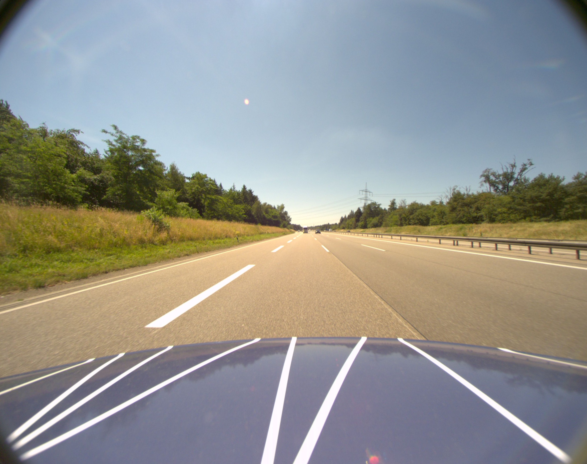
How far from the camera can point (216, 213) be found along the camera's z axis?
215ft

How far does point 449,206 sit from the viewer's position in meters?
79.1

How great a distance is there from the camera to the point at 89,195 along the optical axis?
25.6 m

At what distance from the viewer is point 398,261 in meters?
10.1

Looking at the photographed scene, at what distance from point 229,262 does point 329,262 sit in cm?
525

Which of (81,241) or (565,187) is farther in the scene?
(565,187)

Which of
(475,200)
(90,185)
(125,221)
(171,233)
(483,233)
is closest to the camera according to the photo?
(125,221)

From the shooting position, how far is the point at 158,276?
26.6ft

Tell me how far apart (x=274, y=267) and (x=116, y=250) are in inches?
322

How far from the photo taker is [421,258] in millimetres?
11002

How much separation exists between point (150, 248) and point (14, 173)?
1586 centimetres

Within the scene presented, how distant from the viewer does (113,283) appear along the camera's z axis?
7.15m

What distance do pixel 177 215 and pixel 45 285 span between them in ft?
97.1

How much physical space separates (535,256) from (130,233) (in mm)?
22178

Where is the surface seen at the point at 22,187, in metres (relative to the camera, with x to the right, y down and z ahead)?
(-22.92, -3.90, 17.35)

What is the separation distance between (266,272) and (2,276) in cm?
781

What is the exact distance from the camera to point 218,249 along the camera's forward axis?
1788cm

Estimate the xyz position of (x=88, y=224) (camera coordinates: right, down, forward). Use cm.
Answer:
(-1044, -49, 1042)

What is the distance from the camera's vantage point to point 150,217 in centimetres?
1512

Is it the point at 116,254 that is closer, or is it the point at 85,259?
the point at 85,259

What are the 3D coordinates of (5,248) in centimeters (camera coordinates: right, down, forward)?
(-958, 48, 683)

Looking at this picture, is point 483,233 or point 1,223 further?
point 483,233

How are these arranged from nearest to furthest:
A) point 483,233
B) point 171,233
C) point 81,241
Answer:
point 81,241 → point 171,233 → point 483,233
